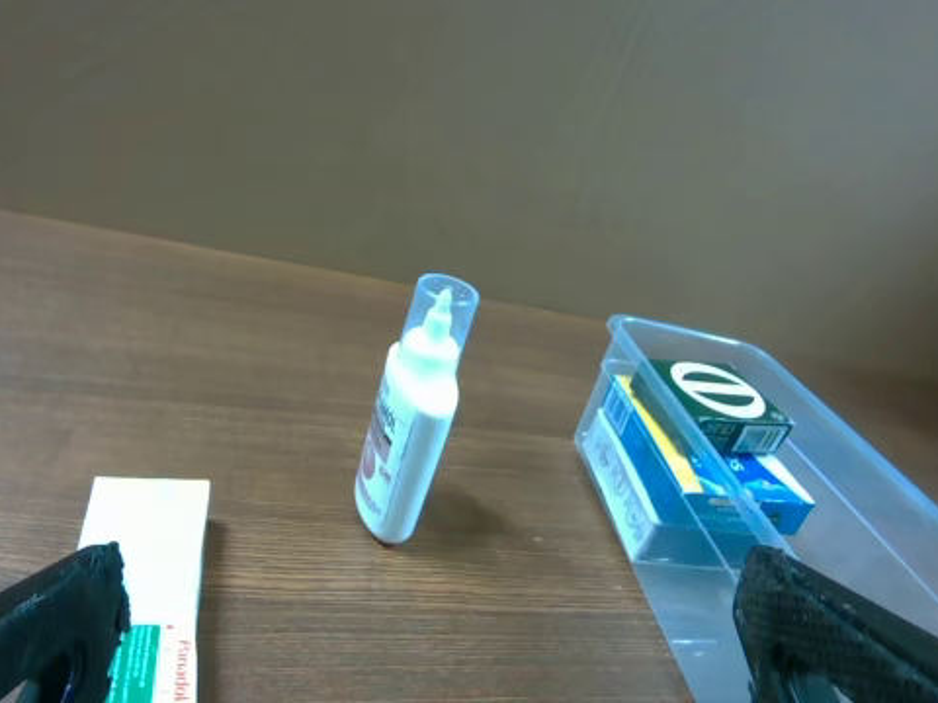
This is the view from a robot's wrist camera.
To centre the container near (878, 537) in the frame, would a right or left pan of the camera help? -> right
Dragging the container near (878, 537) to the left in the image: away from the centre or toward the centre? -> toward the centre
